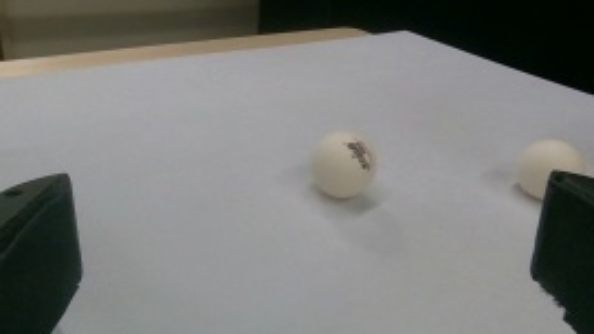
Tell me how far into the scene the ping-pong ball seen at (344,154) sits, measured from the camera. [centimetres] 27.0 cm.
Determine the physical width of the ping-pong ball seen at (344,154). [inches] 1.4 in.
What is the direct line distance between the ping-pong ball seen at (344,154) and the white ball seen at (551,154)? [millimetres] 139 mm.
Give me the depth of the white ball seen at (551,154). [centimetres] 29.9 cm.
